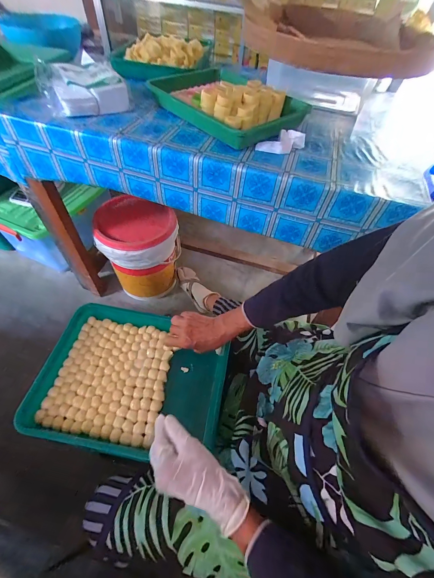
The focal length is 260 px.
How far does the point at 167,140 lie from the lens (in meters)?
0.558

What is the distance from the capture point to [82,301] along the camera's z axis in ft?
3.707

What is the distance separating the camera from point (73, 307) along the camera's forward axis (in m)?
1.101

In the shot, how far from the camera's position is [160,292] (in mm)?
1158

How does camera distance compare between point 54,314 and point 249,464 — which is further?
point 54,314

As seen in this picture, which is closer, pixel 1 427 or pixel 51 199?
pixel 51 199

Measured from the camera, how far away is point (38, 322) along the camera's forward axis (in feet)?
3.380

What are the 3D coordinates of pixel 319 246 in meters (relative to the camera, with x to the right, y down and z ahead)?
(0.239, -0.099, 0.595)

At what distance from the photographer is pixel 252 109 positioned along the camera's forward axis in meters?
0.588

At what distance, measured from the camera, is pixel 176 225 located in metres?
0.978

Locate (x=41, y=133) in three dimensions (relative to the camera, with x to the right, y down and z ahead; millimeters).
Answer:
(-404, -357, 585)

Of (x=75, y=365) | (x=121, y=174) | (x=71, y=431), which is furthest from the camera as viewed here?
(x=121, y=174)

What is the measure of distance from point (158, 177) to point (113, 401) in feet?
1.604

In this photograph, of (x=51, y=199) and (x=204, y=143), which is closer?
(x=204, y=143)

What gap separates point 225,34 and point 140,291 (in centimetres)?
148.8

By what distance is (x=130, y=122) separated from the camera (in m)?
0.598

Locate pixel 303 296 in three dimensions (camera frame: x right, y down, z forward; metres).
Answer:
(0.144, 0.012, 0.425)

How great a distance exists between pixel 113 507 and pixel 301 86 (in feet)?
3.752

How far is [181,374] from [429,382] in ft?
1.523

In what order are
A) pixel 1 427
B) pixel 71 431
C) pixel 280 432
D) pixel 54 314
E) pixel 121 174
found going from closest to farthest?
pixel 280 432, pixel 71 431, pixel 121 174, pixel 1 427, pixel 54 314

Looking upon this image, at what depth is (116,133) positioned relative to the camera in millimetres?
558

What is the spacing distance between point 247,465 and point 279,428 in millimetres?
80

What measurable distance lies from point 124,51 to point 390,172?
904mm
